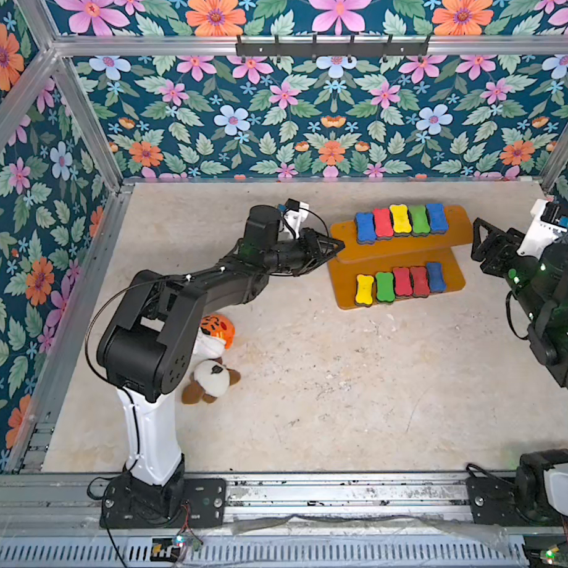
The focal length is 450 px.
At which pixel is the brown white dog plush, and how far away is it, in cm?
(210, 378), 86.5 cm
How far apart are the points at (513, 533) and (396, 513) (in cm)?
18.8
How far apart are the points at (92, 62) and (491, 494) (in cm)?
115.1
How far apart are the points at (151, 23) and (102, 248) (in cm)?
54.8
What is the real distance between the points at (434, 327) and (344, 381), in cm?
23.0
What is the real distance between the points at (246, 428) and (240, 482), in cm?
8.8
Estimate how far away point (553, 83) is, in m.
1.044
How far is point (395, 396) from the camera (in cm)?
87.2
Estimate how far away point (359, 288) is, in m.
0.985
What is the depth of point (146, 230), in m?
1.132
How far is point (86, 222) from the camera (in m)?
1.144
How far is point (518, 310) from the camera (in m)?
0.989
